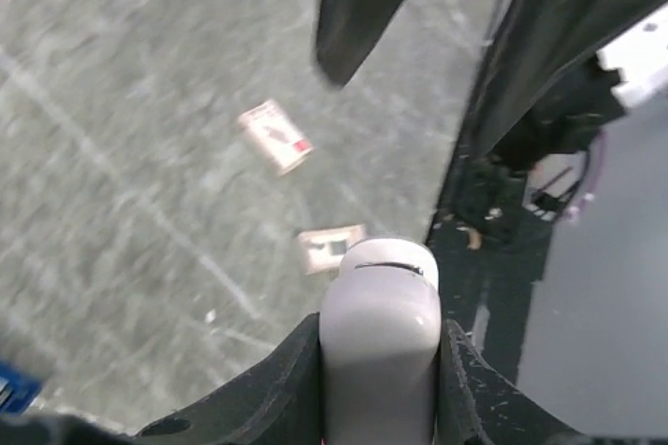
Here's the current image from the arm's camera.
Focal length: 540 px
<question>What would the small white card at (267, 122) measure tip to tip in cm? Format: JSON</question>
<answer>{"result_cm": 5.3}</answer>
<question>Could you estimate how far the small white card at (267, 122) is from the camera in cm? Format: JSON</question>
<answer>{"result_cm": 41.1}</answer>
